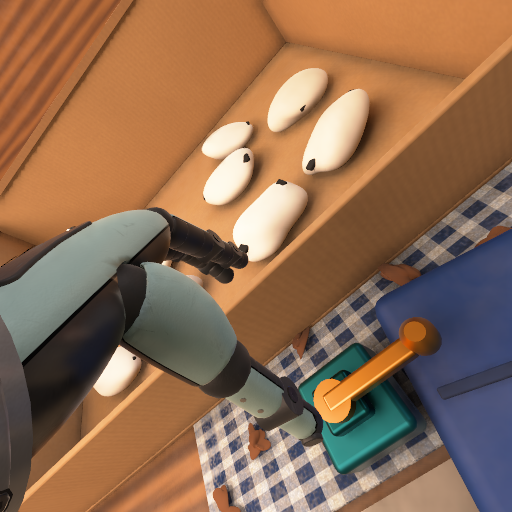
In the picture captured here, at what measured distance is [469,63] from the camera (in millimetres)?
368

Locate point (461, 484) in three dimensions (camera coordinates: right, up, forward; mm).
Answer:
(169, -188, 239)

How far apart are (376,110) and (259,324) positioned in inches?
15.60

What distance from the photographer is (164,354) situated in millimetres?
76

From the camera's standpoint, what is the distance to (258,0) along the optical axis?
0.724 m

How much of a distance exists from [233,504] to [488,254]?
401mm

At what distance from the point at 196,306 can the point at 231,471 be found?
398 millimetres

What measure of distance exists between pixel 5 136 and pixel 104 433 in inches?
71.60

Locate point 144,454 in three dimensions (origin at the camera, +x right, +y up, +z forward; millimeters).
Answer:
(-173, -308, 452)

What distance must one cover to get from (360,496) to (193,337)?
0.324m

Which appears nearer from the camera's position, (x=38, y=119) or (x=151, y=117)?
(x=151, y=117)

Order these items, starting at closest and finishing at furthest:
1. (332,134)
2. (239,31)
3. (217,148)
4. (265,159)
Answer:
1. (332,134)
2. (265,159)
3. (217,148)
4. (239,31)

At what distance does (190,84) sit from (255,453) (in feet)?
2.764

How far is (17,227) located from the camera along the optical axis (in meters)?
0.854

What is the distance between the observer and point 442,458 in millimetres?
262

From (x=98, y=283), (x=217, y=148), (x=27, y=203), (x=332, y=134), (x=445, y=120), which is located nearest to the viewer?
(x=98, y=283)

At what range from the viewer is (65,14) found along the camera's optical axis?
4.365ft

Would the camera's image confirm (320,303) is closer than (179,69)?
Yes

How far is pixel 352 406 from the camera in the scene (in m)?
0.253

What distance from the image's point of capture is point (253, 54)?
2.601 ft

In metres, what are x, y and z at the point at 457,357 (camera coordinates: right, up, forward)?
(0.175, -0.088, 0.253)

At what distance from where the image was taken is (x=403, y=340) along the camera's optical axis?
9.30 inches
